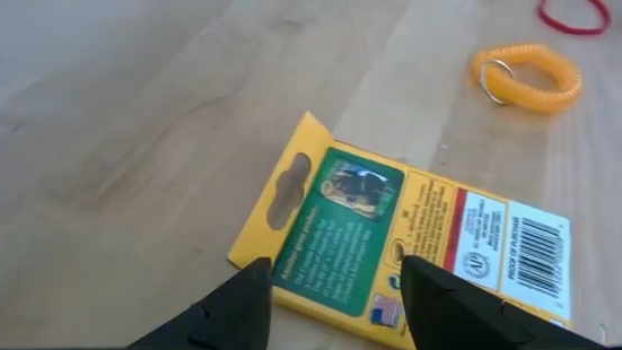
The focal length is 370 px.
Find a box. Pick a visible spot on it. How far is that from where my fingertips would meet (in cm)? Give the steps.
Where the fingertips would meet: pixel (333, 269), depth ≈ 11.0 cm
Box: pixel (353, 211), depth ≈ 13.6 cm
Forward = object depth − fingertip depth = 13.6 − 11.0 = 2.6 cm
Right of the fingertips ≈ 1.0 cm
Down from the fingertips ≈ -1.7 cm
Straight-line distance = √(forward² + right² + down²) = √(2.6² + 1.0² + (-1.7)²) = 3.3 cm
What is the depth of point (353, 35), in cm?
21.0
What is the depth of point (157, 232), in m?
0.139
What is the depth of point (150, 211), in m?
0.143
